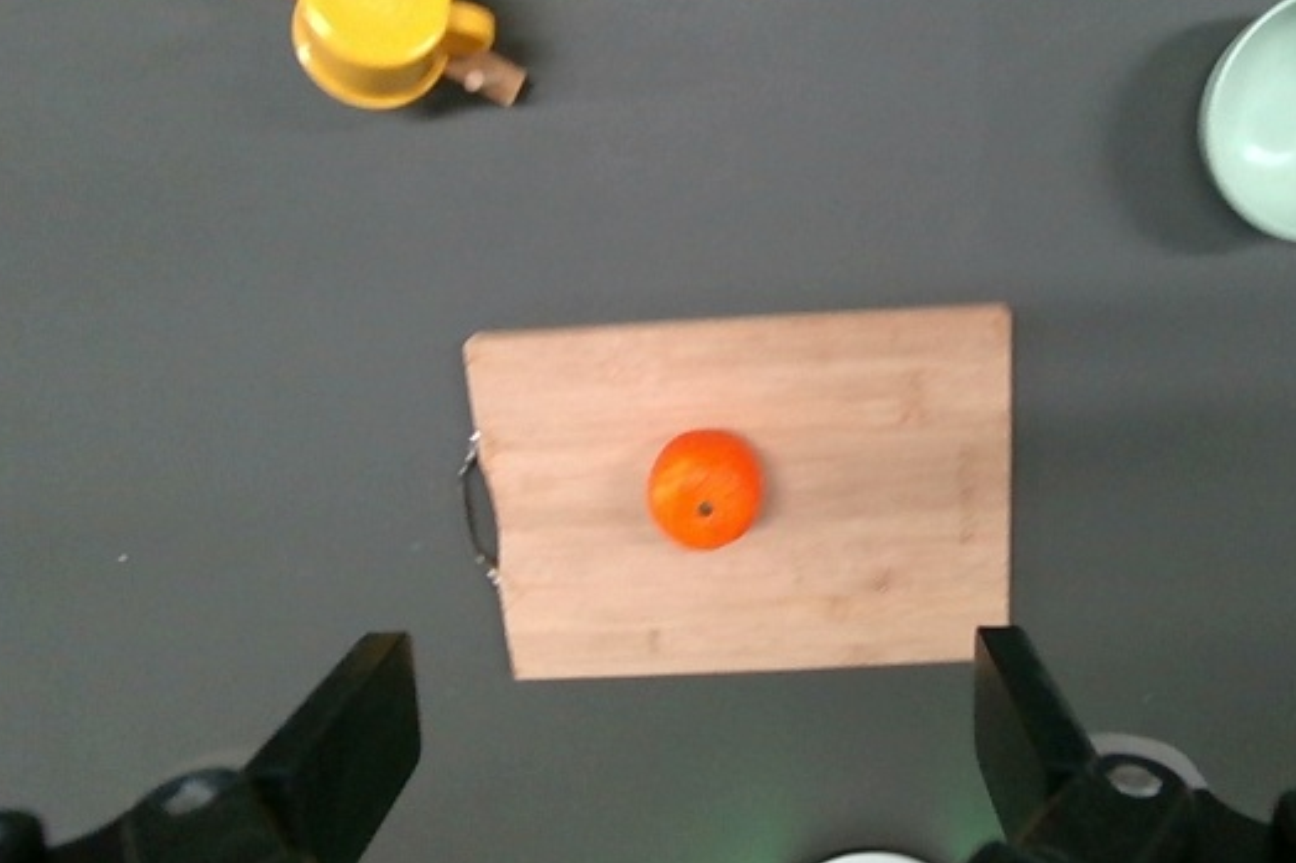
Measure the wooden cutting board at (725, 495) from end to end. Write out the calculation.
Actual size ~ 32.7 cm
Edge pixels: (493, 508), (1009, 481)
Apparent size = sqrt((1009 - 493)**2 + (508 - 481)**2) = 517 px
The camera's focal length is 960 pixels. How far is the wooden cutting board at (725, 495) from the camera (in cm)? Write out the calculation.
Depth = focal length * actual size / apparent size = 960 * 32.7 / 517 = 60.7 cm
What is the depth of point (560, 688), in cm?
65.6
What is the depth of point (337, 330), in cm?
59.4
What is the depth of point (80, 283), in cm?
58.7
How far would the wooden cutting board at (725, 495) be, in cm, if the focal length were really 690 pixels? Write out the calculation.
Depth = focal length * actual size / apparent size = 690 * 32.7 / 517 = 43.6 cm
